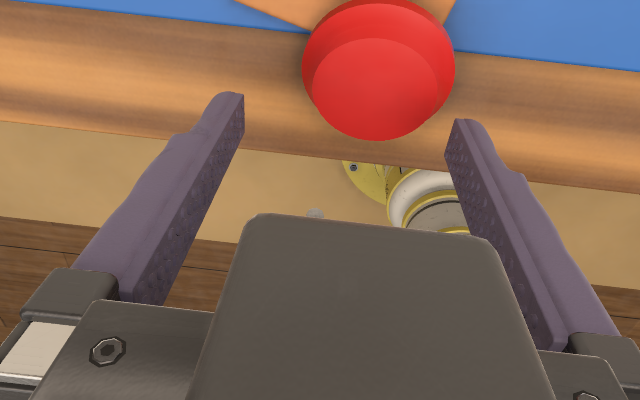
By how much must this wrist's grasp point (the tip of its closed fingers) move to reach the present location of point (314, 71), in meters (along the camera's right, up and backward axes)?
(-0.013, 0.023, -0.006)

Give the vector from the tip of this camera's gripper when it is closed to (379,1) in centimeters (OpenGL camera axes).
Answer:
(1.2, 4.5, 0.8)

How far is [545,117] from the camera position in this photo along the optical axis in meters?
0.204

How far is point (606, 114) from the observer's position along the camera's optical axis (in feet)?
0.659

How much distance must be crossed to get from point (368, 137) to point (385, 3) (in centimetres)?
5.8

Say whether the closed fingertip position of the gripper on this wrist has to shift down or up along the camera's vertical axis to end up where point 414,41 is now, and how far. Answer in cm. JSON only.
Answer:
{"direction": "up", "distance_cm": 3.0}

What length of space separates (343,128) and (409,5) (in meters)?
0.057

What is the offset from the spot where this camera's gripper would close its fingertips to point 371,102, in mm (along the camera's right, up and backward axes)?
(11, 11, -8)

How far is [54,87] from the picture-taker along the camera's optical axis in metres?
0.212

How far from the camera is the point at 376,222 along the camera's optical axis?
1261 millimetres

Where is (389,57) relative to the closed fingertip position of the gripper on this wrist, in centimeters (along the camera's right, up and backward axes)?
(1.6, 2.4, 0.7)

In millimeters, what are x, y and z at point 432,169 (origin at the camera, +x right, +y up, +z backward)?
(61, 16, -225)

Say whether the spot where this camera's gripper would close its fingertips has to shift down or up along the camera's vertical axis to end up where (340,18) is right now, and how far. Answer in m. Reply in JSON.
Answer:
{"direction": "up", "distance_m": 0.041}

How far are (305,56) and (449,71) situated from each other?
6.0cm

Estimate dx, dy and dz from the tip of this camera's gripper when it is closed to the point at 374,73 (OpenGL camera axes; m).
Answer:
(0.011, 0.019, 0.003)

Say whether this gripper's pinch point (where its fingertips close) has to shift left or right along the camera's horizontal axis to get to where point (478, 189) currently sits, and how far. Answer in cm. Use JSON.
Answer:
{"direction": "right", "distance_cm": 3.8}

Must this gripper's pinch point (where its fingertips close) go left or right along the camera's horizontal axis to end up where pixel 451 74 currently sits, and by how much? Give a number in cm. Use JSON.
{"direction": "right", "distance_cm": 4.4}

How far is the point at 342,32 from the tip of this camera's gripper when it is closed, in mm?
35

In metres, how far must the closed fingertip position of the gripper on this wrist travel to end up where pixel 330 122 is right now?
0.026

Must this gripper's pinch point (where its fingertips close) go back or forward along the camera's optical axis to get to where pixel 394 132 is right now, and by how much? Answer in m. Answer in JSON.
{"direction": "forward", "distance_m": 0.022}
